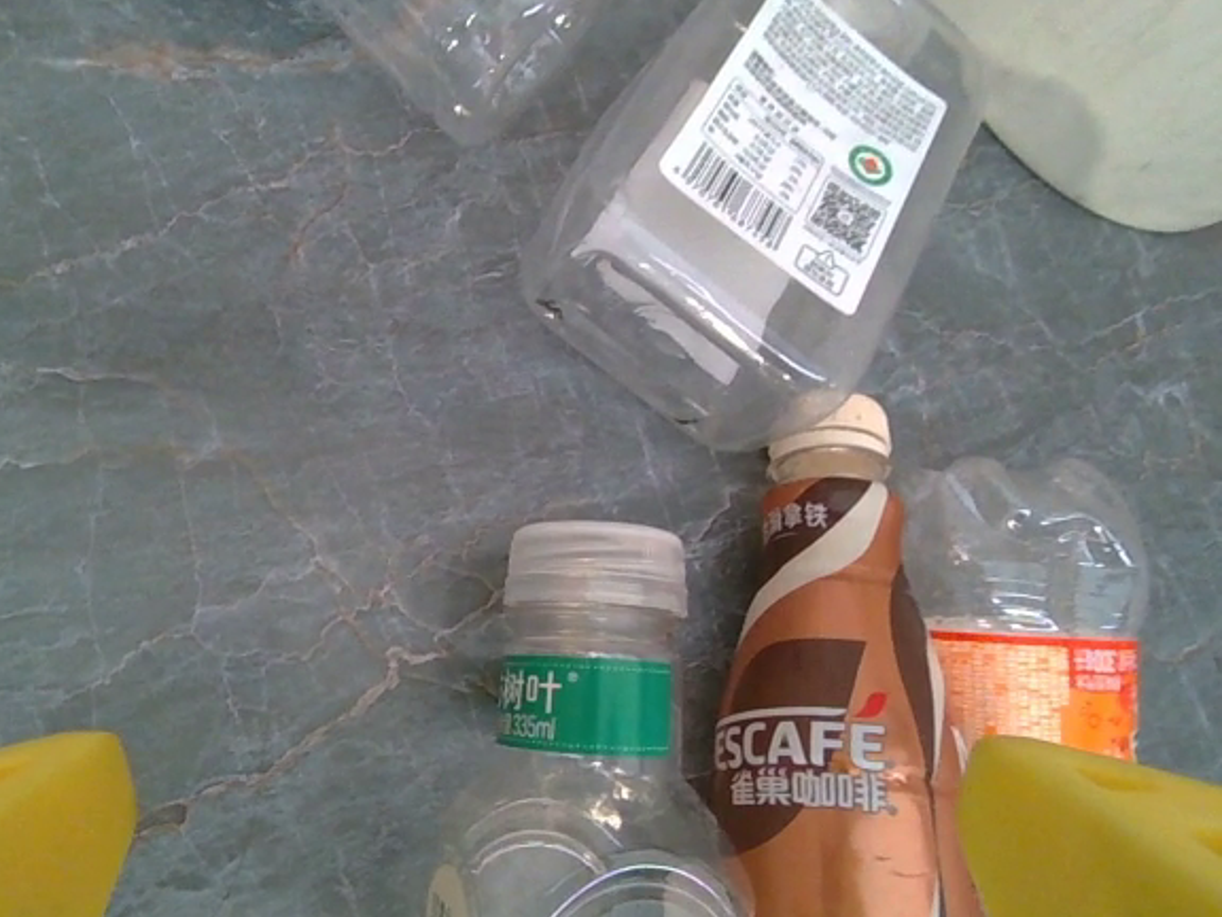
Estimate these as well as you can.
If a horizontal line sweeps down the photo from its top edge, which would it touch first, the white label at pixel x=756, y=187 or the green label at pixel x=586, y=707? the white label
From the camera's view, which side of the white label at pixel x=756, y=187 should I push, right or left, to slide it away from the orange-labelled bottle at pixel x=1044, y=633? right
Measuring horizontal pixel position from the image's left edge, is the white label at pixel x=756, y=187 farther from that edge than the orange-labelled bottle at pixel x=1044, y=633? no
